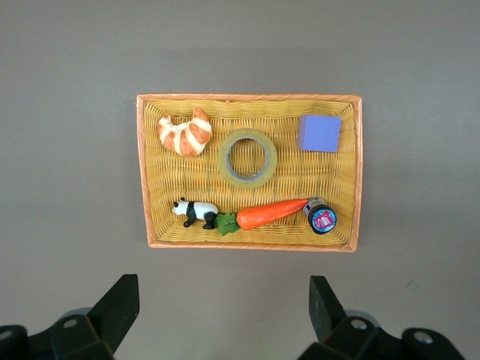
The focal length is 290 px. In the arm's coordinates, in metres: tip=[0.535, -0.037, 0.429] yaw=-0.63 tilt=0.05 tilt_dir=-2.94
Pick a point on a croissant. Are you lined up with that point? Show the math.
Croissant: pixel (187, 139)
Spot straight below the gripper: (244, 189)
Gap right in the picture ~ -0.101 m
Gap up in the picture ~ 0.098 m
Picture right, in the arm's axes = (cos(yaw), sin(yaw)) = (cos(-0.63), sin(-0.63)) = (0.808, -0.589)
Picture up, in the arm's axes = (-sin(yaw), cos(yaw)) = (0.589, 0.808)
Move = gap right * picture right + gap up * picture up = -0.101 * (0.808, -0.589) + 0.098 * (0.589, 0.808) = (-0.024, 0.139) m
New position = tip + move = (0.535, -0.037) + (-0.024, 0.139) = (0.511, 0.102) m
Length of the move = sqrt((-0.024)**2 + 0.139**2) = 0.141 m
Lined up (within 0.02 m)? 0.141 >= 0.02, so no
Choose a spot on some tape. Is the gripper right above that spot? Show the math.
Tape: pixel (242, 181)
Spot straight below the gripper: (244, 189)
Gap right in the picture ~ -0.003 m
Gap up in the picture ~ 0.015 m
Picture right, in the arm's axes = (cos(yaw), sin(yaw)) = (cos(-0.63), sin(-0.63)) = (0.808, -0.589)
Picture up, in the arm's axes = (-sin(yaw), cos(yaw)) = (0.589, 0.808)
Move = gap right * picture right + gap up * picture up = -0.003 * (0.808, -0.589) + 0.015 * (0.589, 0.808) = (0.006, 0.014) m
New position = tip + move = (0.535, -0.037) + (0.006, 0.014) = (0.541, -0.023) m
Length of the move = sqrt(0.006**2 + 0.014**2) = 0.015 m
Lined up (within 0.02 m)? 0.015 < 0.02, so yes
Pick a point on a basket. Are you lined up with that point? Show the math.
Basket: pixel (305, 174)
Spot straight below the gripper: (244, 189)
Gap right in the picture ~ 0.121 m
Gap up in the picture ~ 0.024 m
Picture right, in the arm's axes = (cos(yaw), sin(yaw)) = (cos(-0.63), sin(-0.63)) = (0.808, -0.589)
Picture up, in the arm's axes = (-sin(yaw), cos(yaw)) = (0.589, 0.808)
Move = gap right * picture right + gap up * picture up = 0.121 * (0.808, -0.589) + 0.024 * (0.589, 0.808) = (0.112, -0.052) m
New position = tip + move = (0.535, -0.037) + (0.112, -0.052) = (0.647, -0.089) m
Length of the move = sqrt(0.112**2 + (-0.052)**2) = 0.123 m
Lined up (within 0.02 m)? 0.123 >= 0.02, so no
